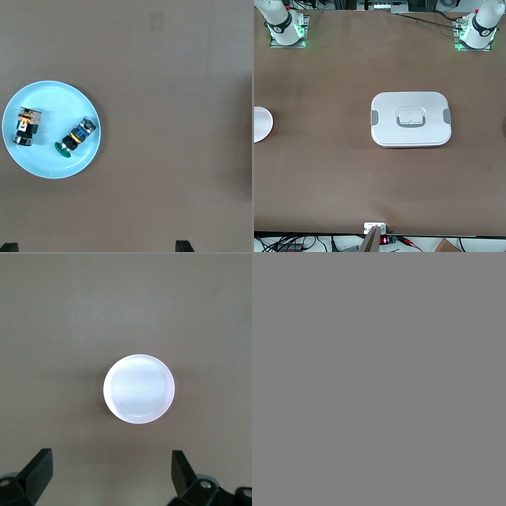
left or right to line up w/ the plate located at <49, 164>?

left

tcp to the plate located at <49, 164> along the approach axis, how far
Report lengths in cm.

35.9 cm

